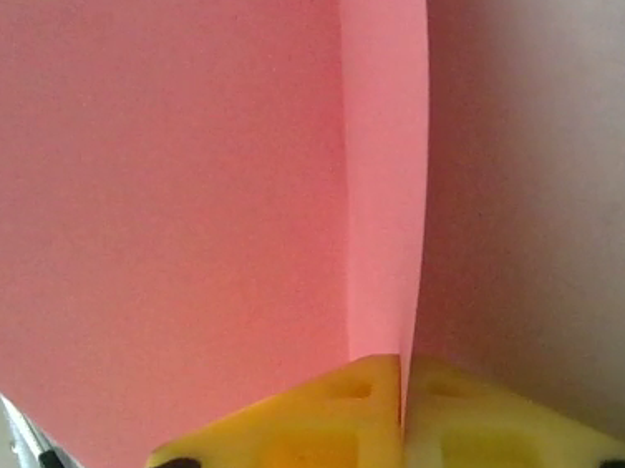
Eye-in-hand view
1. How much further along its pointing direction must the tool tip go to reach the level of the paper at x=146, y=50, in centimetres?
2.5
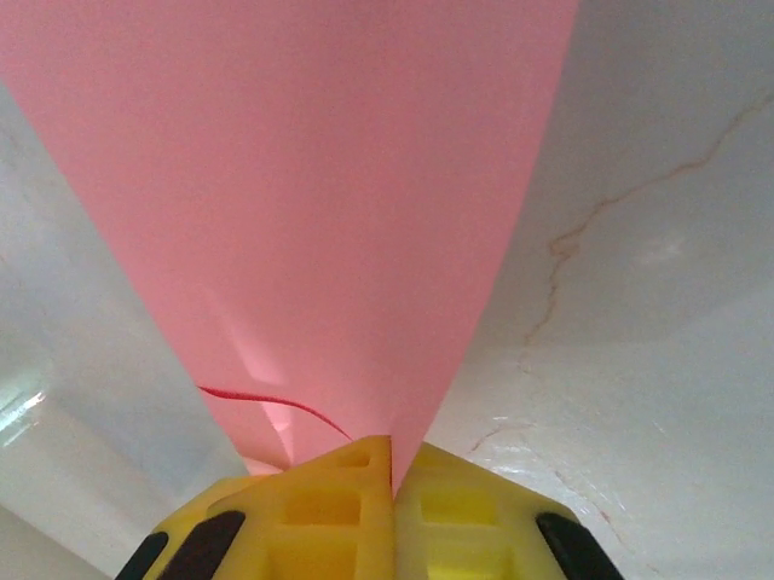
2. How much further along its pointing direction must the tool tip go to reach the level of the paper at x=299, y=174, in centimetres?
1.3
